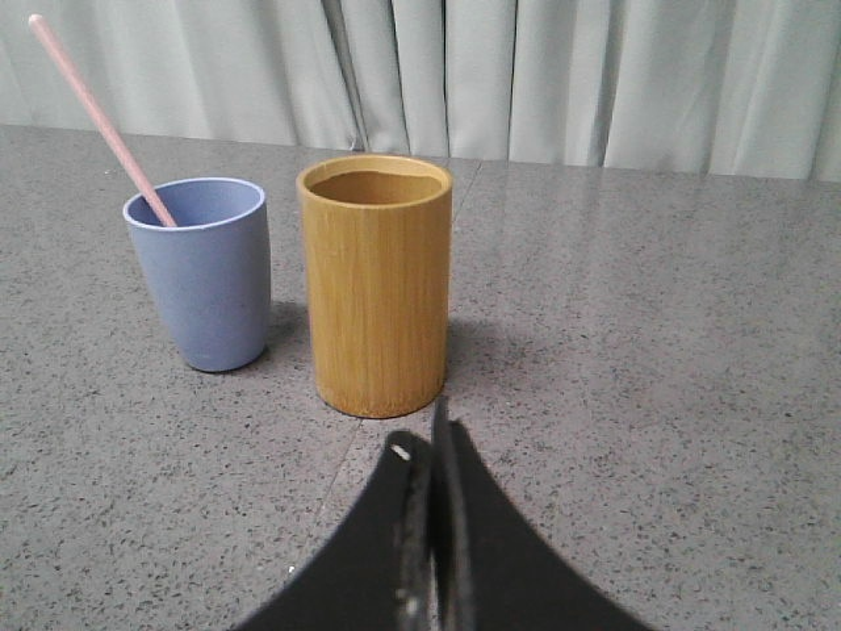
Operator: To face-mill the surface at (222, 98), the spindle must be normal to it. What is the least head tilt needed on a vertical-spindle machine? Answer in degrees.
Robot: 88
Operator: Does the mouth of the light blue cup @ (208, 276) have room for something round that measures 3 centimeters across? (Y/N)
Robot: Y.
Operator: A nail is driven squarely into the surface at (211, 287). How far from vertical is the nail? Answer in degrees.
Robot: 85
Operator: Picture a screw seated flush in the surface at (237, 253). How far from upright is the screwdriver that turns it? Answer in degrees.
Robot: 86
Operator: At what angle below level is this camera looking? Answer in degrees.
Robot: 32
